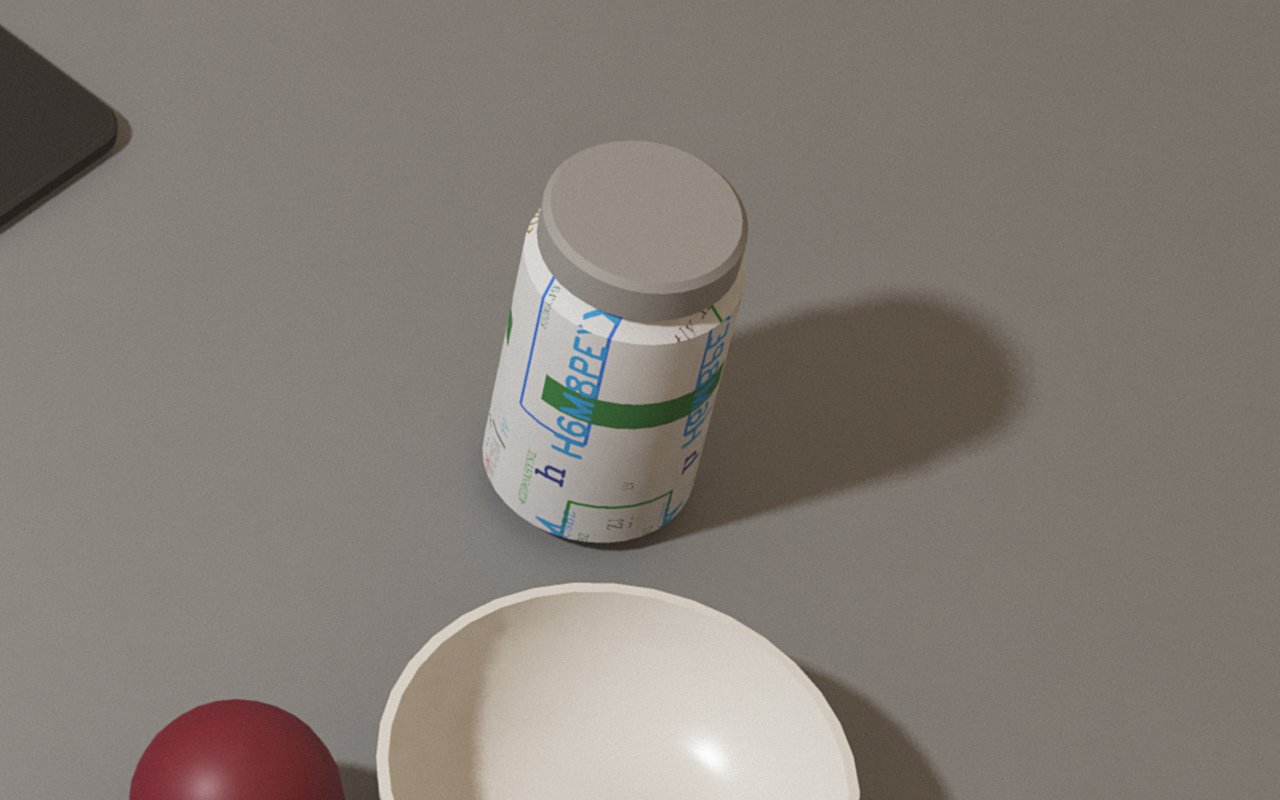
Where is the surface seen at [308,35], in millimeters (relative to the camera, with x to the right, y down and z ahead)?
(-103, -113, 1497)

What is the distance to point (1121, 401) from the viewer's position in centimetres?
145.0

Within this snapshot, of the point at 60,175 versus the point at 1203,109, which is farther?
the point at 1203,109

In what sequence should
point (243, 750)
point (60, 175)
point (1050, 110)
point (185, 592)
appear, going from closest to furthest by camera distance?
point (243, 750)
point (185, 592)
point (60, 175)
point (1050, 110)

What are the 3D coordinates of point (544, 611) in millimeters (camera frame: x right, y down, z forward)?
(-26, 58, 1316)

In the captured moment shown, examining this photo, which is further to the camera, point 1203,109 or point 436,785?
point 1203,109

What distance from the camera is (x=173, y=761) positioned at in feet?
4.085

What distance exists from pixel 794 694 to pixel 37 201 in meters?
0.289

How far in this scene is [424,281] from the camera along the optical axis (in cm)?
143.7

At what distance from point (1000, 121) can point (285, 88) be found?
226mm

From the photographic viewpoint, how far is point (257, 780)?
4.066 feet

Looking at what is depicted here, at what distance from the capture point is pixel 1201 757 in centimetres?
136.5

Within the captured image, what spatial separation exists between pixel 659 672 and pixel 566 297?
107 mm

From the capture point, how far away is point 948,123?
1.516 meters

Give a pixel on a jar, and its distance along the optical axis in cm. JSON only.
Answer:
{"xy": [616, 341], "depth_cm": 130.9}

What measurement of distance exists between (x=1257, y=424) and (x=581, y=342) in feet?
0.807

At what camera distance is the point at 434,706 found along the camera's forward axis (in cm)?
130.3

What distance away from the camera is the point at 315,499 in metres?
1.375
